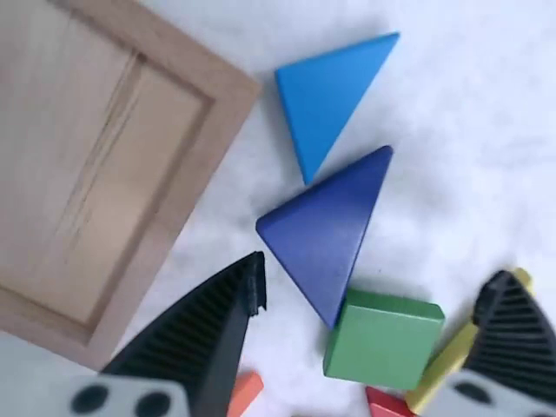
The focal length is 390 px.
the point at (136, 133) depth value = 12.8 centimetres.
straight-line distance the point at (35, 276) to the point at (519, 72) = 17.6 centimetres.
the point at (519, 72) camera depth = 11.4 centimetres.
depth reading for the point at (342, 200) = 12.1 centimetres.
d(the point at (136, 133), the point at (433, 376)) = 14.0 centimetres.
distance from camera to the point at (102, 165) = 13.2 centimetres.
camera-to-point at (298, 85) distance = 10.9 centimetres.
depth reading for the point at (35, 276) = 14.7 centimetres.
